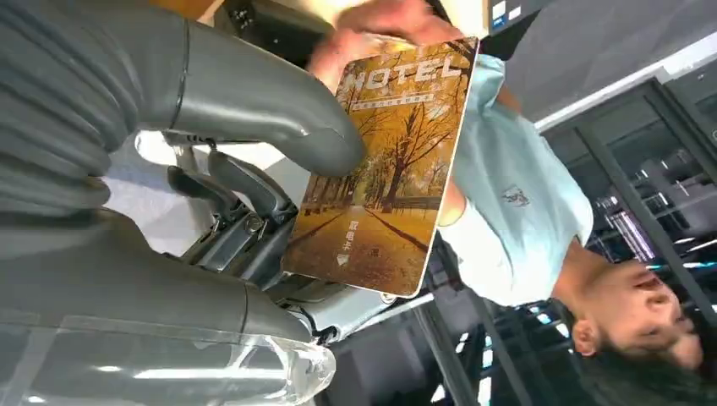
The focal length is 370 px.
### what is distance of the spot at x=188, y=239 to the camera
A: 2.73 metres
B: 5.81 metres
A

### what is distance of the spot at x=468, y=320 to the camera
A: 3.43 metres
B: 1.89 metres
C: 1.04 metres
A

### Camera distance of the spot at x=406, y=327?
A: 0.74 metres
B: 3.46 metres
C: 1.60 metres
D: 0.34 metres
B

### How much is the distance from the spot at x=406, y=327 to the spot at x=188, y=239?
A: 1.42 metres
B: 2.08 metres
B

